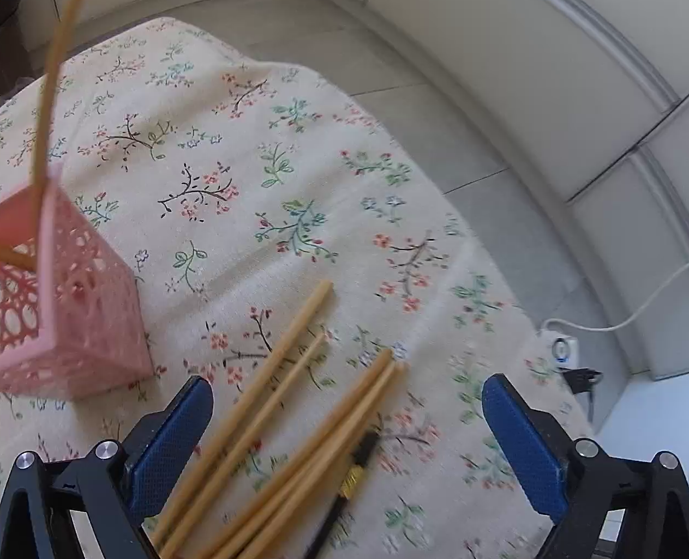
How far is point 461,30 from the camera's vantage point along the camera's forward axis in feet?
1.770

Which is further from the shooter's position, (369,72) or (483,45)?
(369,72)

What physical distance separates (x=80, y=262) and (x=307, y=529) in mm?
178

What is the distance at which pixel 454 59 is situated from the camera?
0.607 metres

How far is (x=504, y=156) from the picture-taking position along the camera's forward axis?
2.193ft

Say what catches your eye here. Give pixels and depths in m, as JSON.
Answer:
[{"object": "floral tablecloth", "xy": [252, 159], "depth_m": 0.228}, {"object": "loose wooden chopsticks", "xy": [253, 429], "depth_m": 0.164}]

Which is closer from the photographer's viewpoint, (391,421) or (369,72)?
(391,421)

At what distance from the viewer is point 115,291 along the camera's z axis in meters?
0.144

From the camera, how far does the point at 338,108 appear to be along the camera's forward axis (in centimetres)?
26.5

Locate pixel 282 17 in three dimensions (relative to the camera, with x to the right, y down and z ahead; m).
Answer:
(-0.188, -0.779, 0.763)

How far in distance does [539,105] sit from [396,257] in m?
0.535

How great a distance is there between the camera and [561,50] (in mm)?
388

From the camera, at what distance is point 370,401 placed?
0.584 feet

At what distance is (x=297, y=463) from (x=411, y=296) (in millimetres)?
123

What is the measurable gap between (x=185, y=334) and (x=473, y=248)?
0.669 feet

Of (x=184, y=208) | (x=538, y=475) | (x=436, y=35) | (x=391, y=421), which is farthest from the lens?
(x=436, y=35)

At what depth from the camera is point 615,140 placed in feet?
1.282

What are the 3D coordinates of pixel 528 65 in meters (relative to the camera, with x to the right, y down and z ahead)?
(0.340, -0.404, 0.464)
